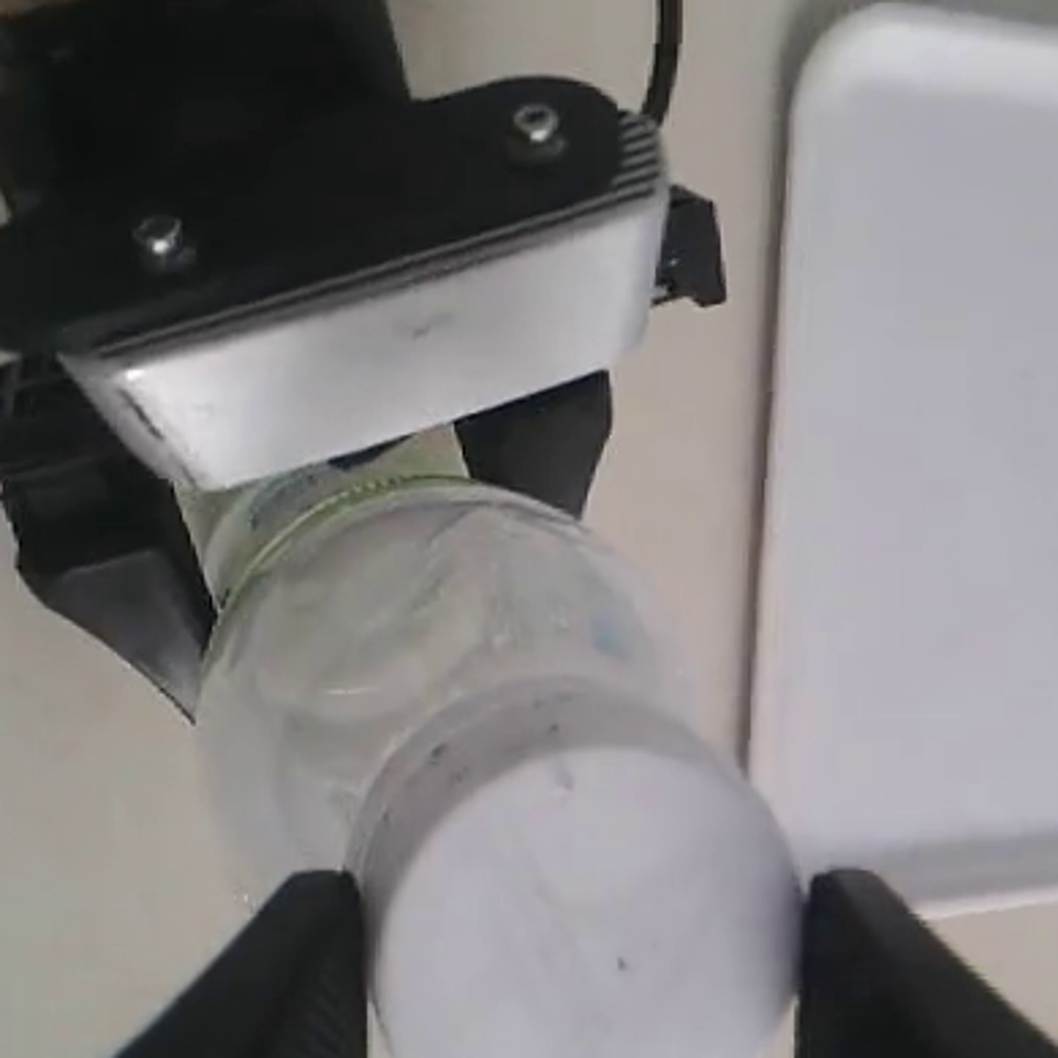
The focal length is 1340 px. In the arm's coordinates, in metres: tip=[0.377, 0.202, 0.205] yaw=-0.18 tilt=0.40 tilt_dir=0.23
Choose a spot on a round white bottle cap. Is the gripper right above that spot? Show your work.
Round white bottle cap: pixel (580, 953)
Going straight down, the gripper lands at: (226, 558)
Offset right in the image ≈ -0.008 m, after correcting for the viewing angle (in raw pixels, the point is right of the landing spot)
Offset up in the image ≈ 0.012 m, after correcting for the viewing angle (in raw pixels, the point is below the landing spot)
Image right, in the arm's axes = (cos(yaw), sin(yaw)) = (cos(-0.18), sin(-0.18)) = (0.984, -0.179)
Image up, in the arm's axes = (-sin(yaw), cos(yaw)) = (0.179, 0.984)
Move = offset right · image right + offset up · image up = -0.008 · (0.984, -0.179) + 0.012 · (0.179, 0.984) = (-0.006, 0.013) m
Target = tip + move = (0.377, 0.202) + (-0.006, 0.013) = (0.371, 0.215) m
Distance to move = √((-0.006)² + 0.013²) = 0.014 m
Lined up (within 0.02 m)? 0.014 < 0.02, so yes
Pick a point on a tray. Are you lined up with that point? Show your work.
Tray: pixel (1034, 409)
Going straight down, the gripper lands at: (226, 558)
Offset right in the image ≈ 0.246 m
Offset up in the image ≈ 0.036 m
Image right, in the arm's axes = (cos(yaw), sin(yaw)) = (cos(-0.18), sin(-0.18)) = (0.984, -0.179)
Image up, in the arm's axes = (-sin(yaw), cos(yaw)) = (0.179, 0.984)
Move = offset right · image right + offset up · image up = 0.246 · (0.984, -0.179) + 0.036 · (0.179, 0.984) = (0.249, -0.009) m
Target = tip + move = (0.377, 0.202) + (0.249, -0.009) = (0.626, 0.193) m
Distance to move = √(0.249² + (-0.009)²) = 0.249 m
Lined up (within 0.02 m)? 0.249 ≥ 0.02, so no
